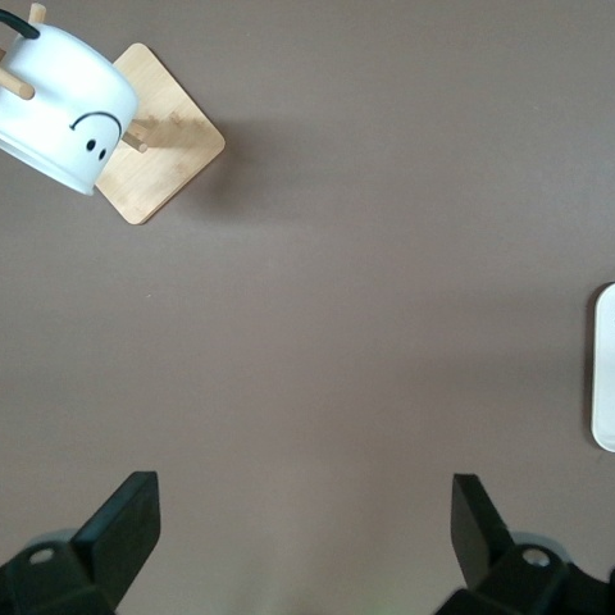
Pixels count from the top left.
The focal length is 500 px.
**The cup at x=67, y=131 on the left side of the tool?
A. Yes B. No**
A.

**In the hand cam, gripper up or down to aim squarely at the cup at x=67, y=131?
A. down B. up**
B.

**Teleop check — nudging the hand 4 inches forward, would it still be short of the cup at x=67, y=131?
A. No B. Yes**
B.

